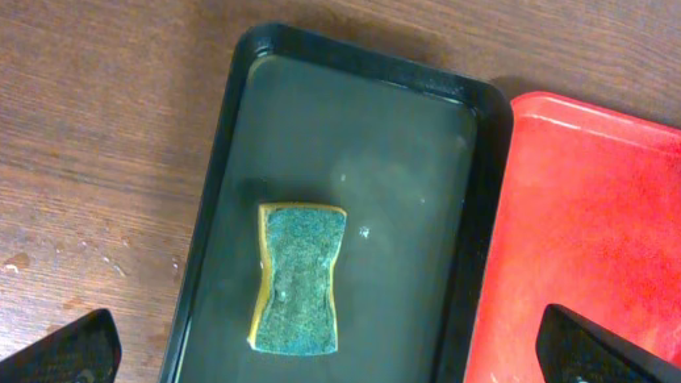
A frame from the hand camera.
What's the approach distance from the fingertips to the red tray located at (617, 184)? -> 24 centimeters.
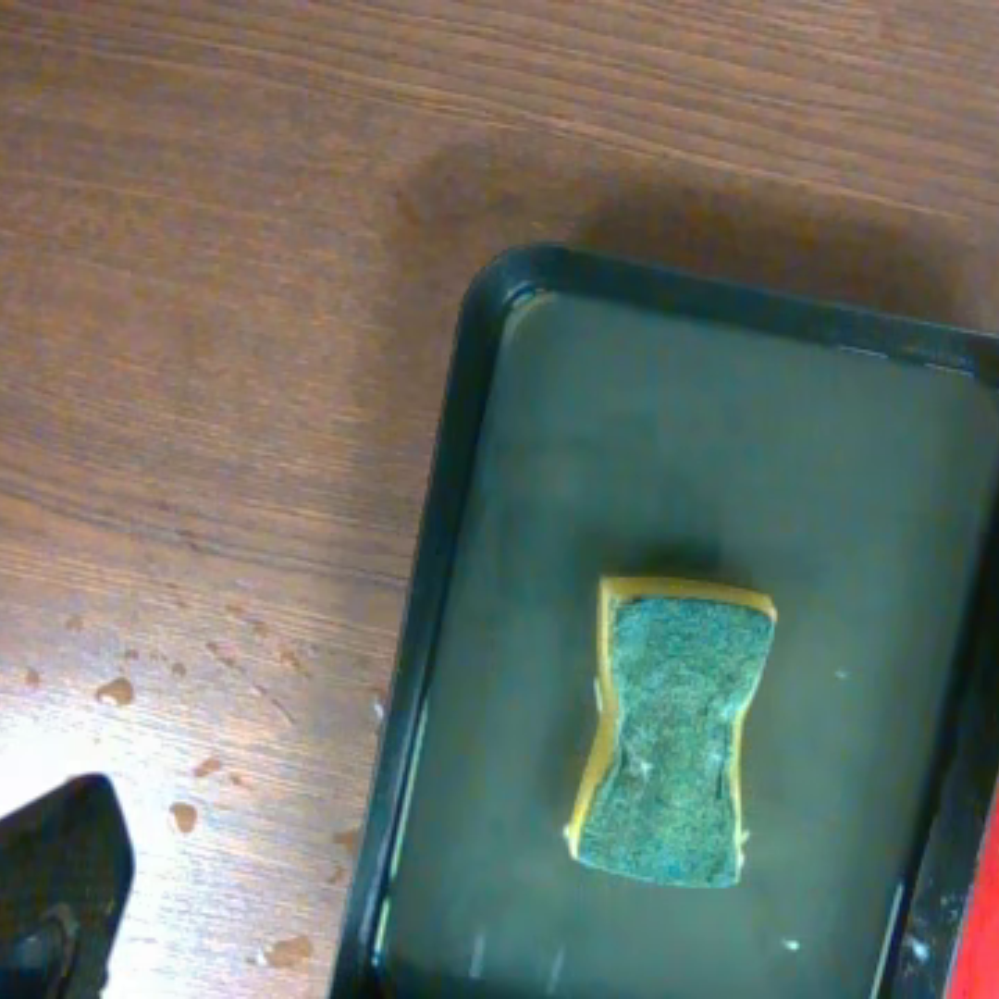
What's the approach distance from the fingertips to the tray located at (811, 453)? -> 21 centimeters.
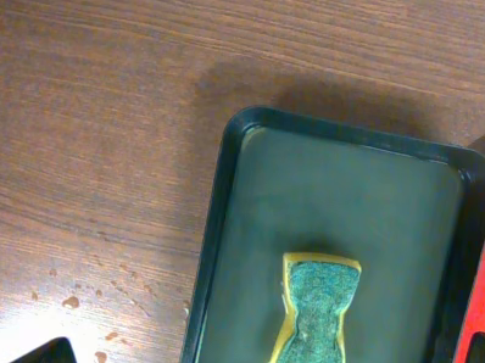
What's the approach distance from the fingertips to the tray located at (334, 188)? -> 21 centimeters.
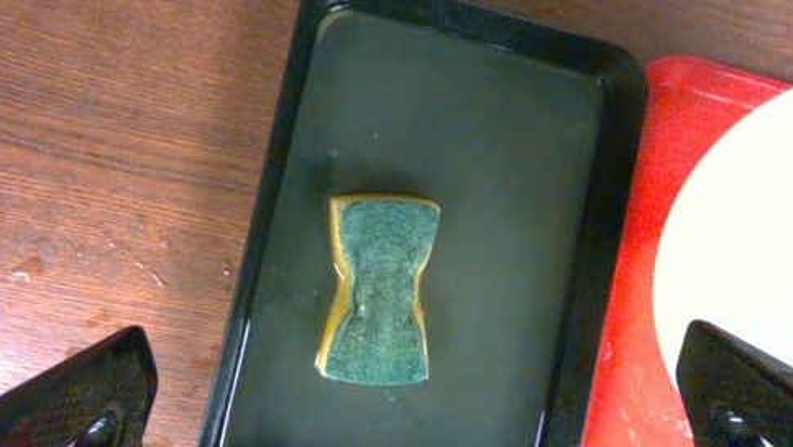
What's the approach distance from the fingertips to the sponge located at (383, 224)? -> 16 centimeters.
